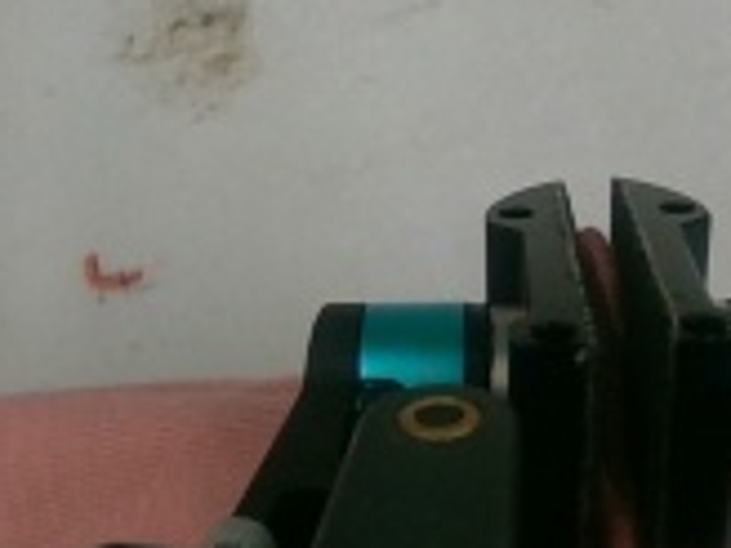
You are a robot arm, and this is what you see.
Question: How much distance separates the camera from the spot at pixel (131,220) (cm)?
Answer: 17.8 centimeters

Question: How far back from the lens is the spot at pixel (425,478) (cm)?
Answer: 6.6 centimeters

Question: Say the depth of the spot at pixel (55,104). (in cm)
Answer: 19.4 centimeters

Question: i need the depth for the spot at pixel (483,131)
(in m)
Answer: 0.177 meters

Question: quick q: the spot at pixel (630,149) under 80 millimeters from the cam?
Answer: No

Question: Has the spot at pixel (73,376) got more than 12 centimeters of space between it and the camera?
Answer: Yes

